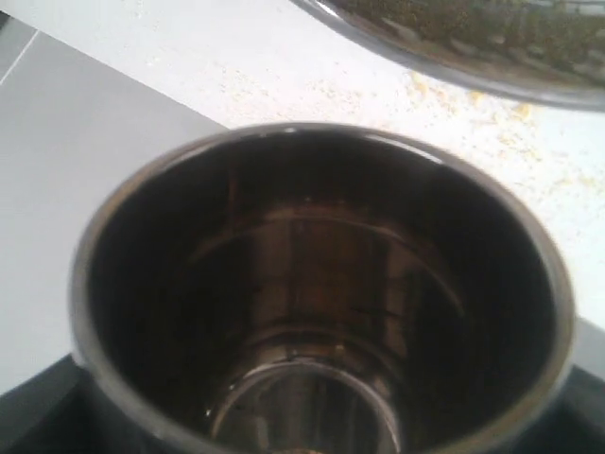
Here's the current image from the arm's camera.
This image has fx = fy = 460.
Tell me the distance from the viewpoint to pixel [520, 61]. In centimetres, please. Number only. 15.9
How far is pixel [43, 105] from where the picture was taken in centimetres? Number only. 76.0
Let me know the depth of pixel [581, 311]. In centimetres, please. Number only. 48.4
